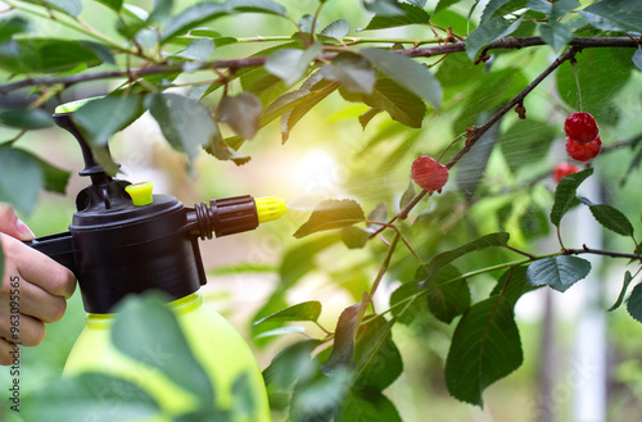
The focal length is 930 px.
The camera sees the green leaf at (483, 349) at a depth of 0.639 m.
In this image, the depth of the cherry tree branch at (497, 117) is roughly 0.549 m.
The cherry tree branch at (497, 117) and the green leaf at (483, 349) are 0.176 m apart.
Looking at point (63, 276) and point (164, 8), what sits nearer the lens is point (164, 8).
When point (23, 62) and point (616, 16) are compared by distance to the camera, the closer is point (23, 62).
Between point (164, 8) and point (63, 276), the distance is 0.176 m.
